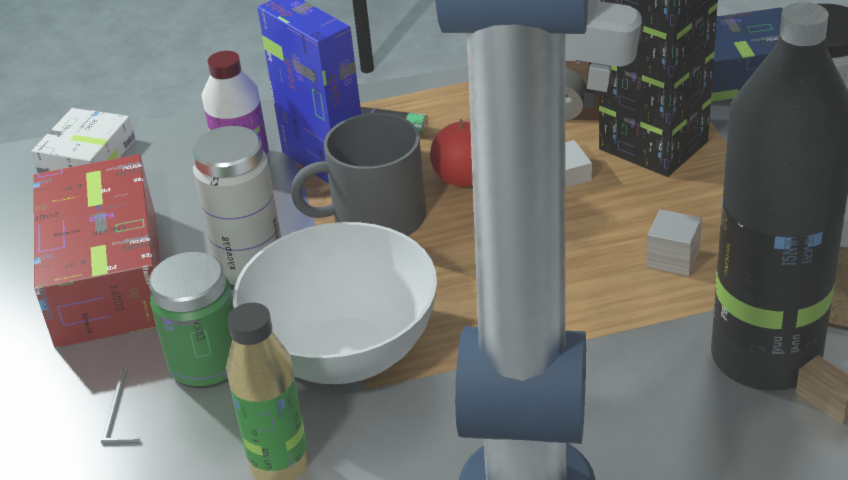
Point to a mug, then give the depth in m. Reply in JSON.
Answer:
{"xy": [373, 186], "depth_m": 1.212}

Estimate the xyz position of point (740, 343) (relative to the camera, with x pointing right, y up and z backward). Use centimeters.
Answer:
(24.3, -8.0, -106.0)

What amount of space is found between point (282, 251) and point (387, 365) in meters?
0.151

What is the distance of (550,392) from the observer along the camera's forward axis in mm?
880

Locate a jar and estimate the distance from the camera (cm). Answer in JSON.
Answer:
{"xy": [235, 196], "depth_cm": 115.0}

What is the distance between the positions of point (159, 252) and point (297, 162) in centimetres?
17.6

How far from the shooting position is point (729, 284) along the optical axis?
3.405ft

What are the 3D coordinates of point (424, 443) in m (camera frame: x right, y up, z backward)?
(0.000, -0.157, -1.061)

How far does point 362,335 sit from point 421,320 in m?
0.097

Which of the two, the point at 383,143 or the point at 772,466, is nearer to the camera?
the point at 772,466

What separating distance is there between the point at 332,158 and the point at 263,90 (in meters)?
1.629

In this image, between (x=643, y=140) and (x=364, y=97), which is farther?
(x=364, y=97)

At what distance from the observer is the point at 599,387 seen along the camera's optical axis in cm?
109.3

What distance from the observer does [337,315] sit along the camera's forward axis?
3.854 ft

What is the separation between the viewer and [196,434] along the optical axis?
3.565 feet

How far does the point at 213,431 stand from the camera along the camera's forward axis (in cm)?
108.8

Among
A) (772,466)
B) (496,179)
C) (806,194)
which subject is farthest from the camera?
(772,466)

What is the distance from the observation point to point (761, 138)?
939 millimetres

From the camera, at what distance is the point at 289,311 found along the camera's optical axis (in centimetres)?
116.6
